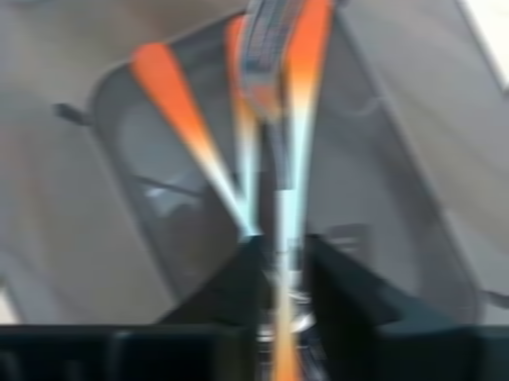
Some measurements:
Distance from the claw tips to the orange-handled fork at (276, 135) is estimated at 5.4 cm.
